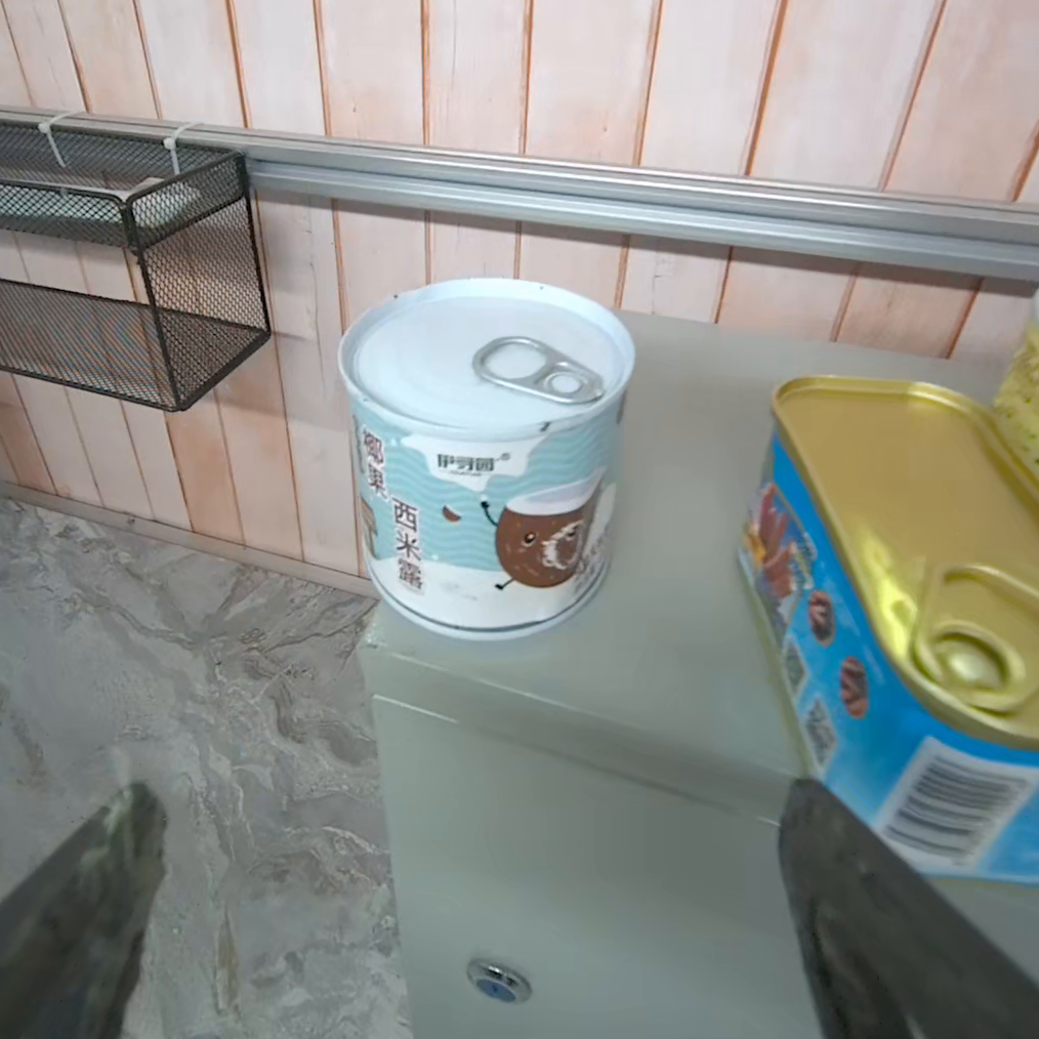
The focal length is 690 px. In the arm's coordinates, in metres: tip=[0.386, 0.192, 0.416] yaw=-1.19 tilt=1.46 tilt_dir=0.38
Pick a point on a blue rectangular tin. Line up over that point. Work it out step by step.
Blue rectangular tin: at (947, 611)
Where the gripper would land: below the image
Error right in the image ~ 0.090 m
Error up in the image ~ 0.036 m
Image right, in the arm's axes = (cos(yaw), sin(yaw)) = (cos(-1.19), sin(-1.19)) = (0.372, -0.928)
Image up, in the arm's axes = (-sin(yaw), cos(yaw)) = (0.928, 0.372)
Move = error right * image right + error up * image up = 0.090 * (0.372, -0.928) + 0.036 * (0.928, 0.372) = (0.067, -0.070) m
New position = tip + move = (0.386, 0.192) + (0.067, -0.070) = (0.453, 0.122) m
Length of the move = sqrt(0.067**2 + (-0.070)**2) = 0.097 m
Lined up before the move (within 0.02 m)? 0.097 >= 0.02, so no
